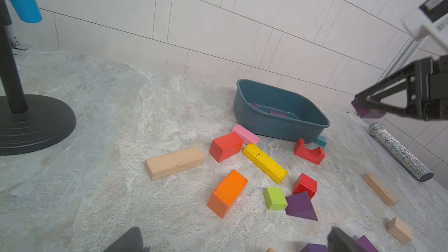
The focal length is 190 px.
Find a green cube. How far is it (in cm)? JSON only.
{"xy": [276, 203], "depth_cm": 31.0}
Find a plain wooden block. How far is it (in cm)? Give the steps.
Pixel: (162, 166)
Edge pixels: (147, 171), (202, 153)
Apparent size = √((202 - 147)² + (171 - 153)²) = 58 px
Actual size ≈ 9.2 cm
Distance from the camera = focal length × actual size / apparent size = 190 × 9.2 / 58 = 30.1 cm
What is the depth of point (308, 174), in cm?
43.1
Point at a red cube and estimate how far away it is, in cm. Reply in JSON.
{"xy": [305, 185], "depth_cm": 35.0}
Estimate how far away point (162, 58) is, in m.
0.58
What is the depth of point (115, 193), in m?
0.25
